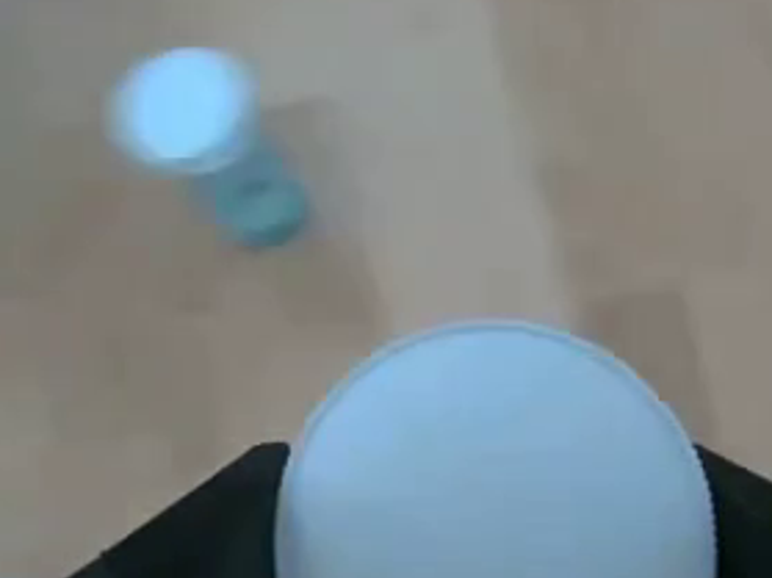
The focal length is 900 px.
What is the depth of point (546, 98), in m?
0.239
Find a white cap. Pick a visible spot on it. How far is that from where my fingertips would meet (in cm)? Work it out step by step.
Where the fingertips would meet: pixel (483, 488), depth ~ 11.0 cm
White cap: pixel (493, 513), depth ~ 9.0 cm
Forward = object depth - fingertip depth = 9.0 - 11.0 = -2.0 cm
Right of the fingertips ~ -0.1 cm
Down from the fingertips ~ -0.1 cm
Total distance = sqrt(forward**2 + right**2 + down**2) = sqrt((-2.0)**2 + (-0.1)**2 + (-0.1)**2) = 2.0 cm
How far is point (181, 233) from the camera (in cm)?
24.7
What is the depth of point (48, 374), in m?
0.243
